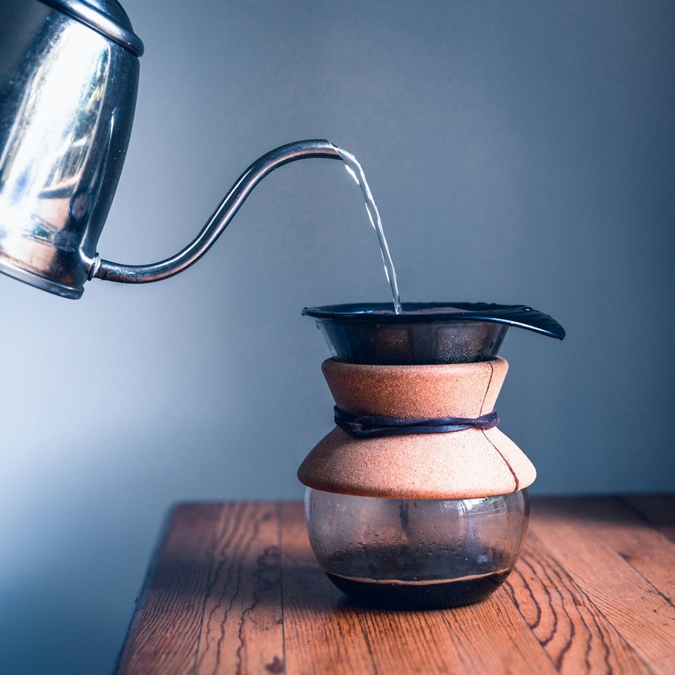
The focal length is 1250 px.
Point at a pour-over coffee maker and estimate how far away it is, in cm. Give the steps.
Position in the image: (416, 454)
Endpoints: (411, 605), (424, 306)
Span in the image = sqrt((424 - 411)^2 + (605 - 306)^2) = 299 px
True span ≈ 15.7 cm
Depth = focal length * true span / span in the image = 1250 * 15.7 / 299 = 65.6 cm
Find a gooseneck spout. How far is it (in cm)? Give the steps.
Position in the image: (217, 217)
Endpoints: (89, 277), (328, 142)
Span in the image = sqrt((328 - 89)^2 + (277 - 142)^2) = 274 px
True span ≈ 14.8 cm
Depth = focal length * true span / span in the image = 1250 * 14.8 / 274 = 67.5 cm
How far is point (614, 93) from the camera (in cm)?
96.4
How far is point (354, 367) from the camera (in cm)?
65.3
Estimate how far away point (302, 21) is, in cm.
94.7
